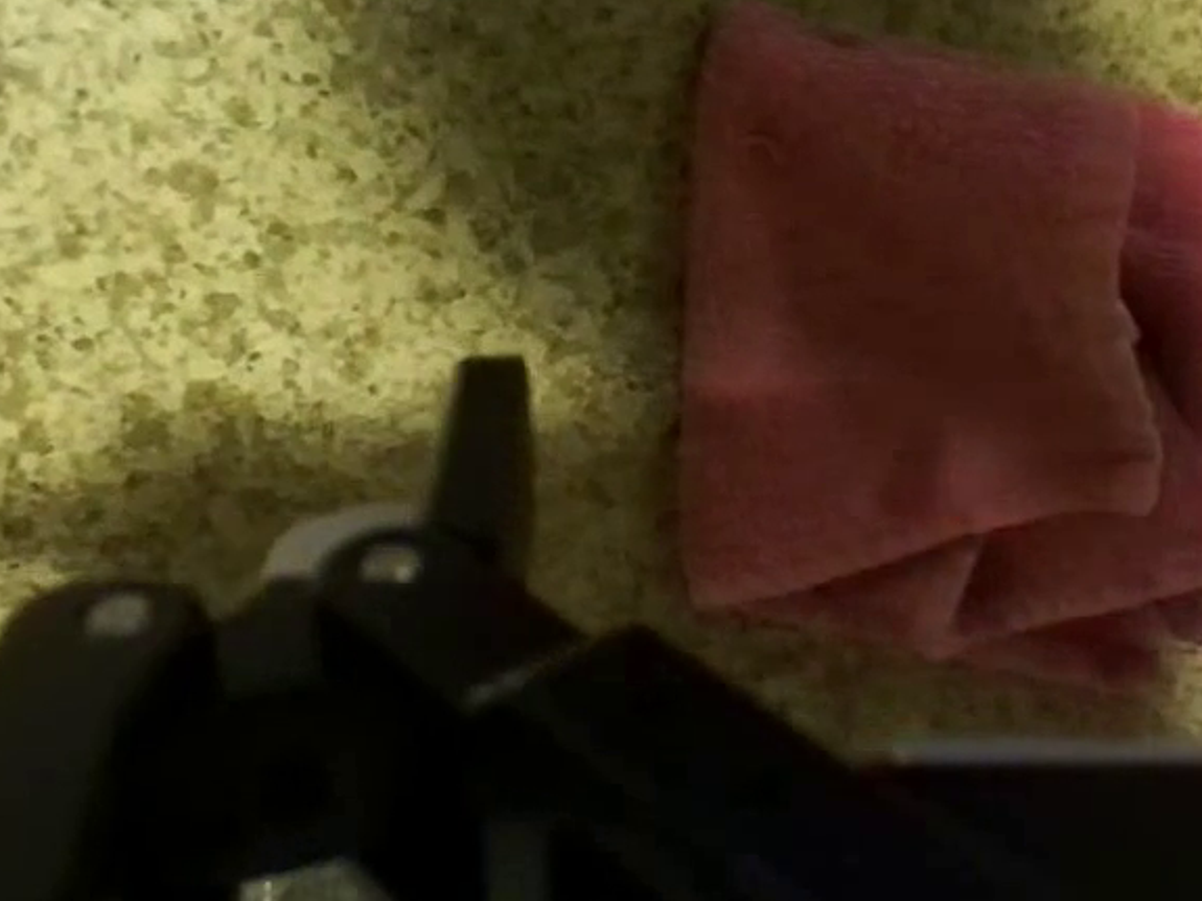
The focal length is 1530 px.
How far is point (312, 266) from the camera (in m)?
0.316
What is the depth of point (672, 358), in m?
0.344
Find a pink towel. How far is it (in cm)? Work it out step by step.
Pixel: (1035, 289)
Opposite edges: (931, 658), (1068, 78)
Apparent span = sqrt((1068 - 931)^2 + (658 - 78)^2) = 596 px
Physical span: about 13.6 cm
Depth = focal length * physical span / apparent span = 1530 * 13.6 / 596 = 34.9 cm
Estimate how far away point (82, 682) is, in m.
0.099
